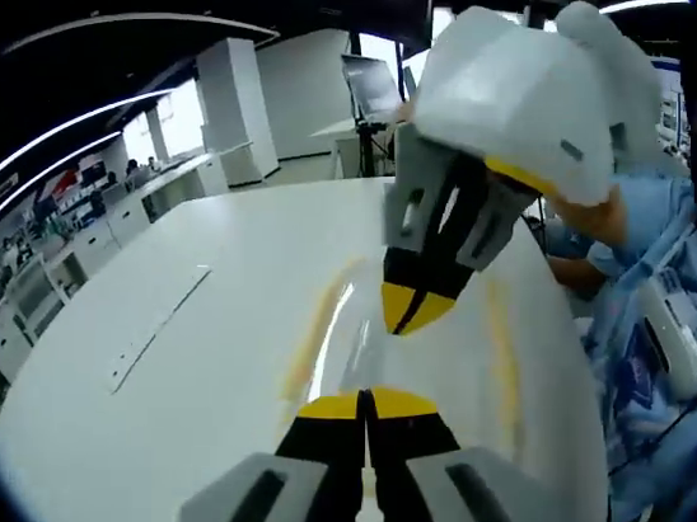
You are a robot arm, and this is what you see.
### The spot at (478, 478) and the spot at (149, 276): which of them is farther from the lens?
The spot at (149, 276)

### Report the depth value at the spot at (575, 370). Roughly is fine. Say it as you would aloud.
Seven inches

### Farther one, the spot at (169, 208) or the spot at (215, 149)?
The spot at (215, 149)

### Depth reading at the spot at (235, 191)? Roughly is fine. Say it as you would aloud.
One hundred fifty-five inches

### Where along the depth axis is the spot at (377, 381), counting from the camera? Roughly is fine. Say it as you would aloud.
Nine inches

